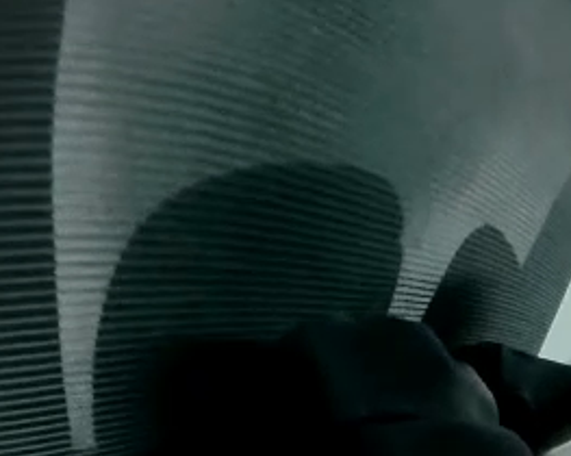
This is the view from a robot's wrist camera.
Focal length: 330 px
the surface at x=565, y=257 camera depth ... 25 cm.
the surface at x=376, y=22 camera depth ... 15 cm.
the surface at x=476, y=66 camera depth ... 18 cm.
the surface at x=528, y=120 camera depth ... 21 cm.
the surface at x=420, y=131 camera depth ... 17 cm.
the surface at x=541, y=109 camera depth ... 21 cm.
